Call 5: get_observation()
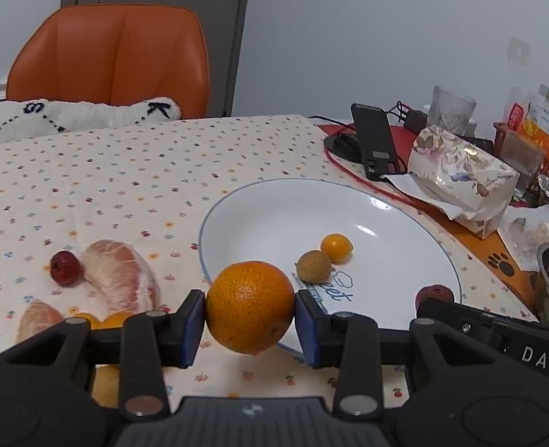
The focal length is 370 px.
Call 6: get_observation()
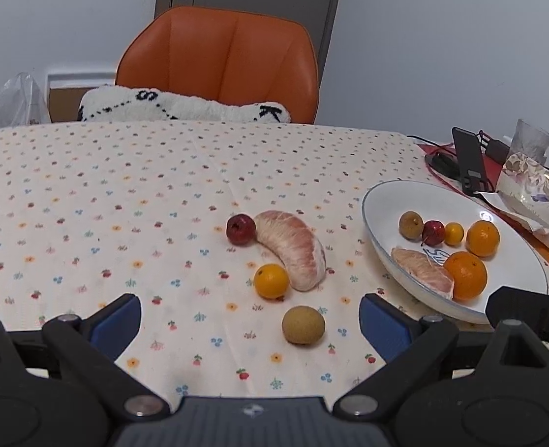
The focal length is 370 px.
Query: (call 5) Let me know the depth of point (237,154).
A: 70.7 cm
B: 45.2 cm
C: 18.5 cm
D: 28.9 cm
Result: B: 45.2 cm
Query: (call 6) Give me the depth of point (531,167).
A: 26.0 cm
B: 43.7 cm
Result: B: 43.7 cm
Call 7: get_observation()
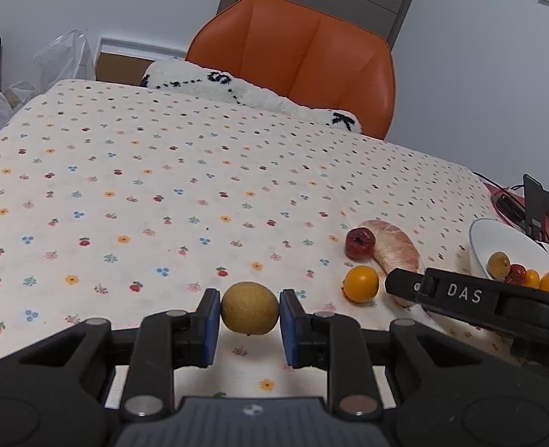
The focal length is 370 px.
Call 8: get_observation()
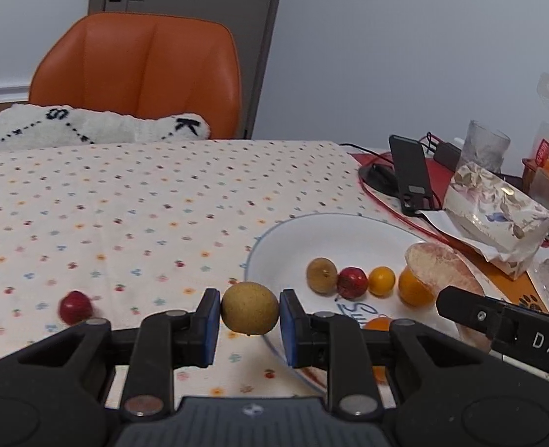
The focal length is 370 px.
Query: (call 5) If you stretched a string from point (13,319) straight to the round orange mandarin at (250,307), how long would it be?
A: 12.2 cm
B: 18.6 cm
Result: B: 18.6 cm
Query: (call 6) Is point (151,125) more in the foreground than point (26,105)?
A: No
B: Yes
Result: B: Yes
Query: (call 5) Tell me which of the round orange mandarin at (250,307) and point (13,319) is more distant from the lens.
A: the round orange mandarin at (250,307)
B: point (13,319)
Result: B: point (13,319)
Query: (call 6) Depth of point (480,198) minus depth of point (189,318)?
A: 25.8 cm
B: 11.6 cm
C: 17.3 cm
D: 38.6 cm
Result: A: 25.8 cm
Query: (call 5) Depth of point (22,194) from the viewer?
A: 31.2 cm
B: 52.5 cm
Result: A: 31.2 cm
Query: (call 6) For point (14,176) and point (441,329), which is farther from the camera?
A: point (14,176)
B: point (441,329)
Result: A: point (14,176)
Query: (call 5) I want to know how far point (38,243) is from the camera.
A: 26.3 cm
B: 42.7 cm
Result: A: 26.3 cm
